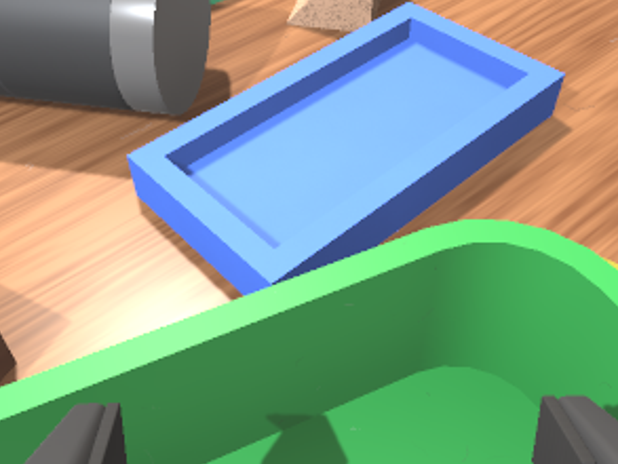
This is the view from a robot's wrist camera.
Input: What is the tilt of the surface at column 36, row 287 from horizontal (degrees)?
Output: 0 degrees
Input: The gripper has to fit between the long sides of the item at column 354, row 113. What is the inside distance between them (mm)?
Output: 54 mm
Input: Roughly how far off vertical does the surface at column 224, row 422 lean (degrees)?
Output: 0 degrees
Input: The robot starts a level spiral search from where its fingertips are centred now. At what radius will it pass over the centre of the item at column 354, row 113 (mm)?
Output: 132 mm
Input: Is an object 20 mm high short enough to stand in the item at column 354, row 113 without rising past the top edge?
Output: No
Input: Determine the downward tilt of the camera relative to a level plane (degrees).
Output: 48 degrees
